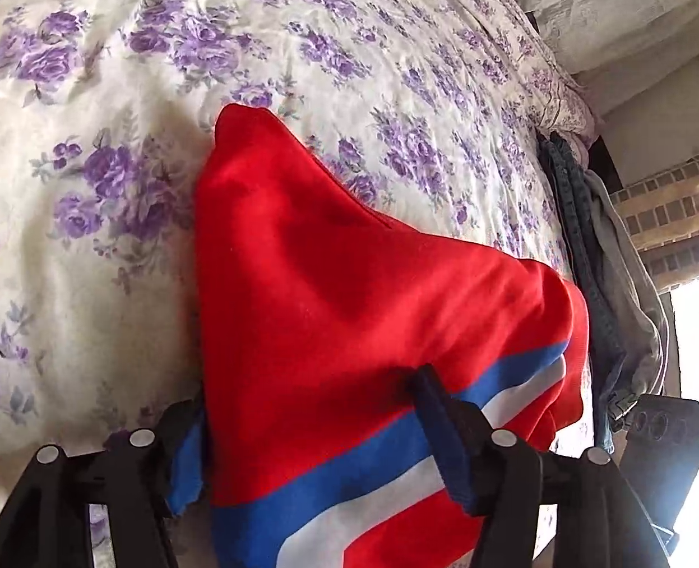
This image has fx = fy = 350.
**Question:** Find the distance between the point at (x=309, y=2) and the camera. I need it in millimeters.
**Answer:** About 197 mm from the camera.

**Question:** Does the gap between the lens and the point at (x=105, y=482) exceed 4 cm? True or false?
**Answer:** true

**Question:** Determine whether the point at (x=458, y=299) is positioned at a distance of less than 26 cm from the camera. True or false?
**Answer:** true

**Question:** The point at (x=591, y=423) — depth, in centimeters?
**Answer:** About 43.5 cm from the camera.

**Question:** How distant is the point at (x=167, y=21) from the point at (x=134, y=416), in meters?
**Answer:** 0.172 m

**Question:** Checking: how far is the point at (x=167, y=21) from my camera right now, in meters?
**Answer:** About 0.112 m from the camera.

